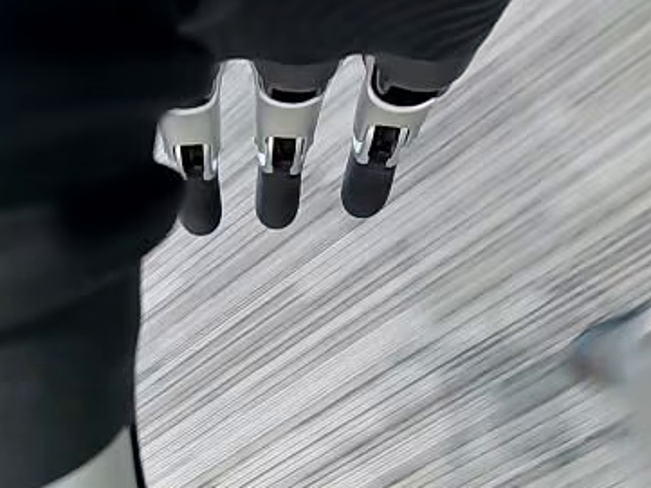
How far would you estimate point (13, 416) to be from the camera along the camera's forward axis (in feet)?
0.173

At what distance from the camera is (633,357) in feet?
1.744

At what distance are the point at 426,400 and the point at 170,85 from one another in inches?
21.82

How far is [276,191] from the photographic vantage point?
200mm

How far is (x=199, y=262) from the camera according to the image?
647 mm

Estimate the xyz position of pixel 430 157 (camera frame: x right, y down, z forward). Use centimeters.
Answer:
(10.5, -8.9, 58.9)

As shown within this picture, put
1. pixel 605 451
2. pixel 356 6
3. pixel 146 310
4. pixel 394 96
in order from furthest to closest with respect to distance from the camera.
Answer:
1. pixel 146 310
2. pixel 605 451
3. pixel 394 96
4. pixel 356 6

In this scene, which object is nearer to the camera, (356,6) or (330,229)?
(356,6)

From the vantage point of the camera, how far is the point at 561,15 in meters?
0.572

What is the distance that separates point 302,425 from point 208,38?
1.893 feet

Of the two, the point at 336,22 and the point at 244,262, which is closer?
the point at 336,22

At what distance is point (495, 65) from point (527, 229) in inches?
6.59

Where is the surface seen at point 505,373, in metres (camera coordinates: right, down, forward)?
(0.170, 0.126, 0.555)

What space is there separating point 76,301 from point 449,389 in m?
0.550

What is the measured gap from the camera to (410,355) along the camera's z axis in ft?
1.895

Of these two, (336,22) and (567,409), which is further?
(567,409)

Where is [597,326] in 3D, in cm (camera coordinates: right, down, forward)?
(24.4, 7.7, 54.1)

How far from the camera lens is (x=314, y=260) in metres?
0.611

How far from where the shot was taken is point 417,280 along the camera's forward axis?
0.583 metres

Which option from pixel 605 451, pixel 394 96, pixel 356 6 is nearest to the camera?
pixel 356 6

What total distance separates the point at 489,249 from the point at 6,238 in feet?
1.815

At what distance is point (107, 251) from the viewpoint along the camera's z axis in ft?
0.181

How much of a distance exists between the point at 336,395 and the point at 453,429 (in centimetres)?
12.0
